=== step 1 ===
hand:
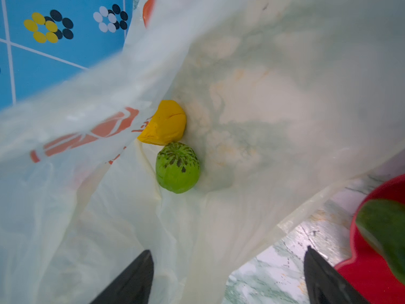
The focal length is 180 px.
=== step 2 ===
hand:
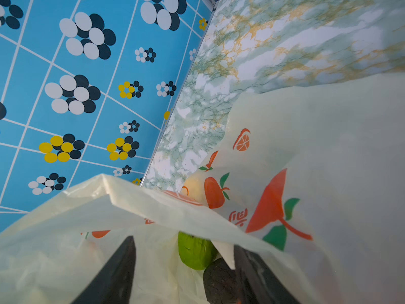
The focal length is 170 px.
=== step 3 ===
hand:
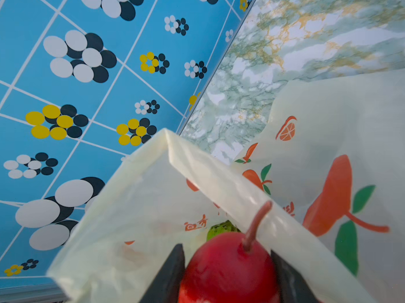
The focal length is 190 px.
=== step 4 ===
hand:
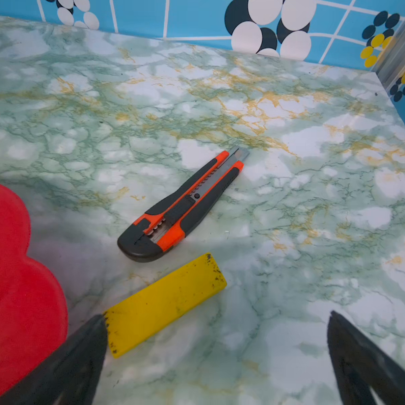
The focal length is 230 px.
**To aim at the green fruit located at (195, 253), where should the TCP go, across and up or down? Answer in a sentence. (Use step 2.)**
In the wrist camera view, aligning the jaws with the green fruit located at (195, 253) takes a move of 0.020 meters to the right and 0.161 meters down.

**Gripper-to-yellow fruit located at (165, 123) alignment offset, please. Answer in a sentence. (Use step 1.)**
For the TCP to aim directly at the yellow fruit located at (165, 123), the required in-plane correction is 0.091 meters to the left and 0.008 meters up.

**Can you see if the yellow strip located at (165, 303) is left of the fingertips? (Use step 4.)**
yes

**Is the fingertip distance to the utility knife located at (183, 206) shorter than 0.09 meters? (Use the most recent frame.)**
no

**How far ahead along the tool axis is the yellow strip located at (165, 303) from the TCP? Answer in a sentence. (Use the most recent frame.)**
Measured along the approach axis, the fingertips are short of the yellow strip located at (165, 303) by 0.055 meters.

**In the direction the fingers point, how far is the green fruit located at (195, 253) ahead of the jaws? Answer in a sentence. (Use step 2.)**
Only counting the approach direction, the green fruit located at (195, 253) is forward of the fingertip plane by 0.100 meters.

